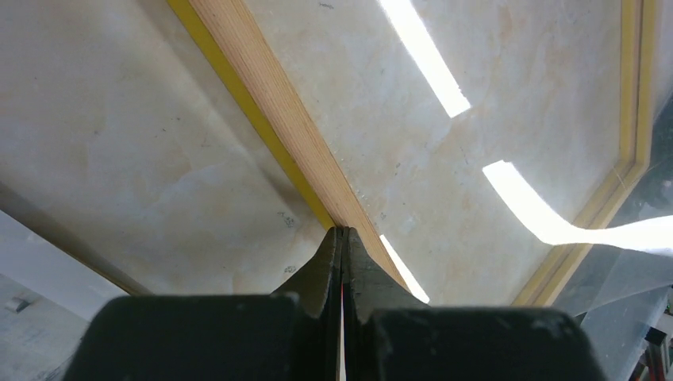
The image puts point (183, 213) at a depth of 5.0 inches.
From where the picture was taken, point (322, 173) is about 5.3 inches away.
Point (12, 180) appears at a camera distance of 3.9 inches.
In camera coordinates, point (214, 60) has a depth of 4.7 inches.
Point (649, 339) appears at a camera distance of 26.5 inches.
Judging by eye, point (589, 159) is 12.9 inches from the camera.
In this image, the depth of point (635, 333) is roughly 24.0 inches.
